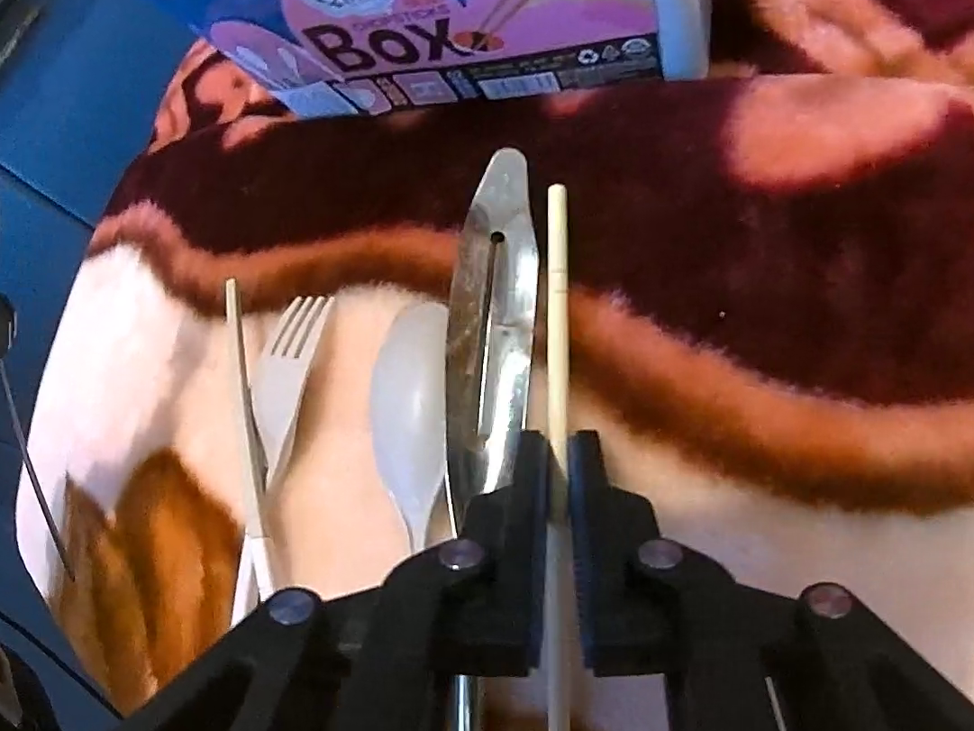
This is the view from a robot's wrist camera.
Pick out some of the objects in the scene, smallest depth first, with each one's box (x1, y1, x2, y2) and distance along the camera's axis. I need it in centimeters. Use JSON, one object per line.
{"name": "white plastic spoon", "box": [369, 302, 448, 553], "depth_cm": 13.3}
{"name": "white plastic fork", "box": [232, 297, 333, 626], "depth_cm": 15.7}

